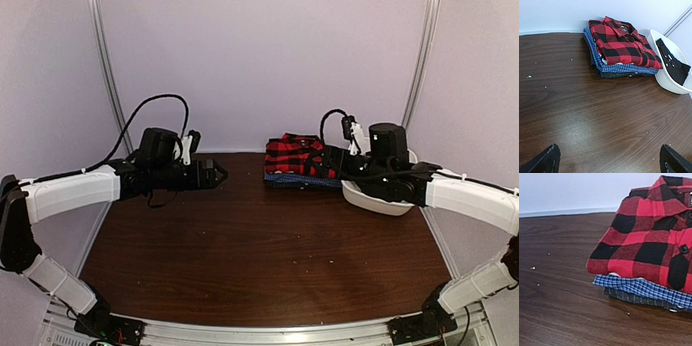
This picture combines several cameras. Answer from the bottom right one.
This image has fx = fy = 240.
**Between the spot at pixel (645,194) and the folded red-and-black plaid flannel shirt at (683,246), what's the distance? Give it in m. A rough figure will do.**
0.16 m

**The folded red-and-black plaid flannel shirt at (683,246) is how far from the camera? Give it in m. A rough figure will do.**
0.31 m

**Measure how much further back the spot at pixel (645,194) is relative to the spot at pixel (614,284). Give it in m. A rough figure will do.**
0.06 m

